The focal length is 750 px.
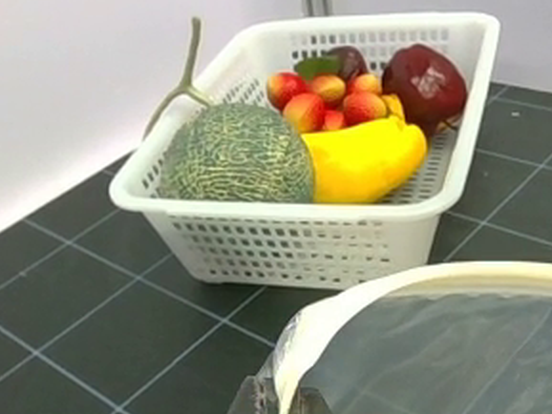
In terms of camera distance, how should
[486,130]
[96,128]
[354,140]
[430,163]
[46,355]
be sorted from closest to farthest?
[46,355] → [354,140] → [430,163] → [486,130] → [96,128]

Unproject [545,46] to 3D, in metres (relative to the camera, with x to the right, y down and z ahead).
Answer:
(0.295, -0.174, 0.838)

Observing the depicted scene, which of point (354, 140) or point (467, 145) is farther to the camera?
point (354, 140)

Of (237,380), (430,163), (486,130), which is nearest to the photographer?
(237,380)

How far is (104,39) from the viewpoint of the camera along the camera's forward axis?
2.714ft

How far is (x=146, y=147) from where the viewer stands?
0.620 meters

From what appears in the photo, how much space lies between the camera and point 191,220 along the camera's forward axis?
1.806 ft

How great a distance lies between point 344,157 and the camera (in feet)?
2.044

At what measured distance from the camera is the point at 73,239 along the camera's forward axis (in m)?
0.718

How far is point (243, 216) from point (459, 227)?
212 mm

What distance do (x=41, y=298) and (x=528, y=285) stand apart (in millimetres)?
543

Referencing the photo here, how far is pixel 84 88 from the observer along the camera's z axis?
2.691 feet

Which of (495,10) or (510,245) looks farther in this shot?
(495,10)

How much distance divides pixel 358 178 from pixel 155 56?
0.359m

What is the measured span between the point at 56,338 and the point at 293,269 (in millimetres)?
198

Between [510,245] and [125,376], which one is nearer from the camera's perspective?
[125,376]

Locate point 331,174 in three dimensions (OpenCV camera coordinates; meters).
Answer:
(0.046, -0.025, 0.624)

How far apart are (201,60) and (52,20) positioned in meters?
0.203

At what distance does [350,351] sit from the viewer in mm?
159

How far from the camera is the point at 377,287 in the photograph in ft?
0.497

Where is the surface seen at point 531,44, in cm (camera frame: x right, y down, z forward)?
(28.3, -17.7, 84.8)

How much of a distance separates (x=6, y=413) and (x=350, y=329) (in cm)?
45.6

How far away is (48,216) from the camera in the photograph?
76.5cm
